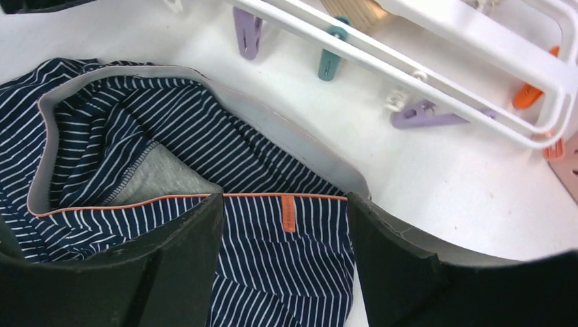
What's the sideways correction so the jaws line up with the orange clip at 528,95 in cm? Right: 23.4 cm.
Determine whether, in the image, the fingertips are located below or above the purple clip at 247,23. Below.
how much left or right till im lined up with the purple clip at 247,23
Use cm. Left: 2.9 cm.
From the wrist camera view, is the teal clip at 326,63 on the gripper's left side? Nope.
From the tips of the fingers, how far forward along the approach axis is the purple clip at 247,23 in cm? About 14.1 cm.
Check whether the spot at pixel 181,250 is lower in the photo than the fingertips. Yep.
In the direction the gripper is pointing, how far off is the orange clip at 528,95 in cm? About 14.9 cm.
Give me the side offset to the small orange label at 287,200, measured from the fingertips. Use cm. Right: 0.2 cm.
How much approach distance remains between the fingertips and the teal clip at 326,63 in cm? About 13.5 cm.
